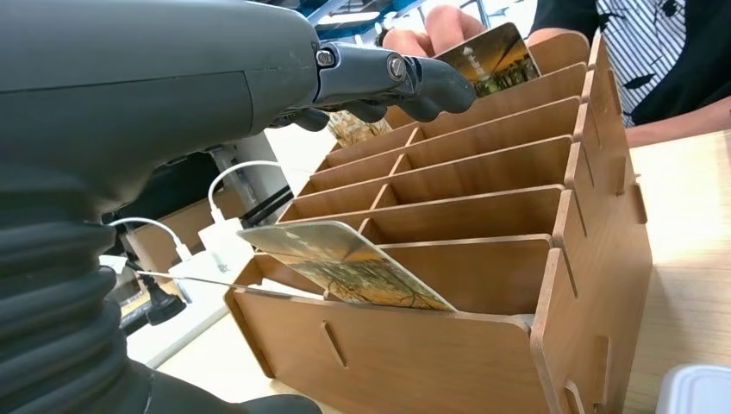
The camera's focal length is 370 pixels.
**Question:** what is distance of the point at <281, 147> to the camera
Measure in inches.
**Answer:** I'd estimate 17.8 in.

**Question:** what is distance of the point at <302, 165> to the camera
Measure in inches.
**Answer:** I'd estimate 18.4 in.

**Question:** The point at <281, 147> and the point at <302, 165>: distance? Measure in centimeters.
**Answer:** I'd say 3.4 cm.

